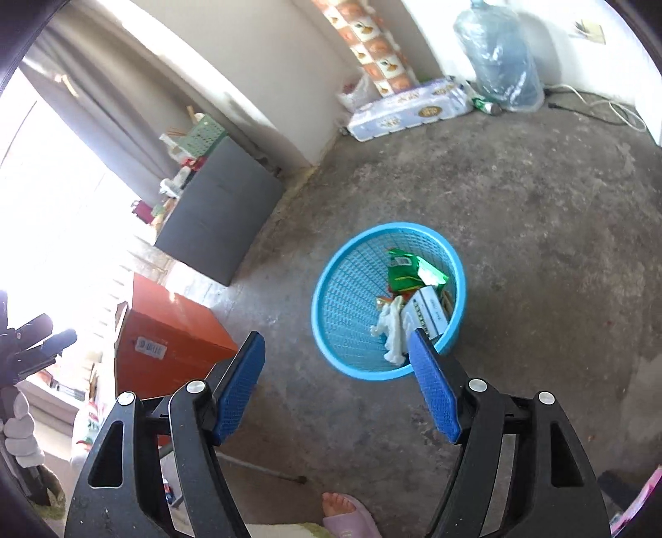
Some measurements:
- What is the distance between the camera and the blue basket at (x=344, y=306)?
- 18.6 inches.
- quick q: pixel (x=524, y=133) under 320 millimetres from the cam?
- No.
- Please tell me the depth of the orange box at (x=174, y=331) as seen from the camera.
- 24.0 inches.
